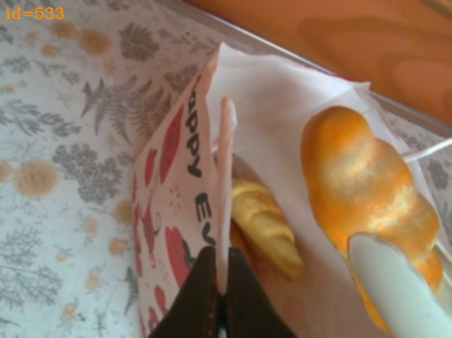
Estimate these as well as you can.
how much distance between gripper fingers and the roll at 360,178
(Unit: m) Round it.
0.09 meters
